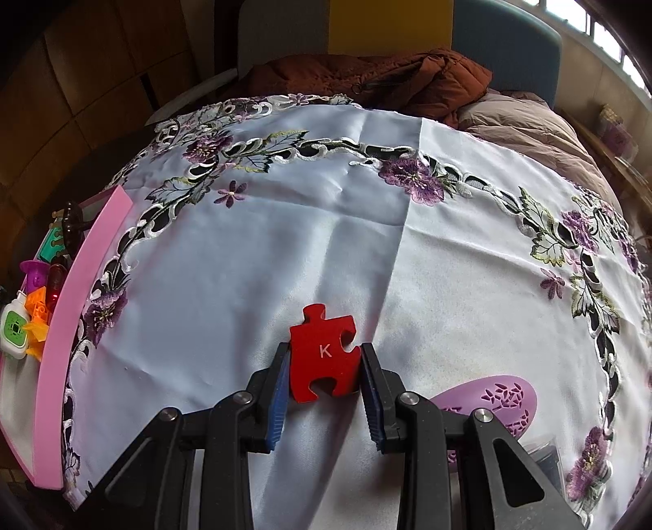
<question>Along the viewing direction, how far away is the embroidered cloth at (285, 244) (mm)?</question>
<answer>157 millimetres.</answer>
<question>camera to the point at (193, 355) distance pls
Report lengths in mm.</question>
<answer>122 millimetres.</answer>
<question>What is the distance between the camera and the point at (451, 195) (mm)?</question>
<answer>177 millimetres.</answer>
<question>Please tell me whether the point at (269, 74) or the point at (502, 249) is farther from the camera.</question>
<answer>The point at (269, 74).</answer>
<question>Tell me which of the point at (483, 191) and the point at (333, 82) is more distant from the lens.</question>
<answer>The point at (333, 82).</answer>
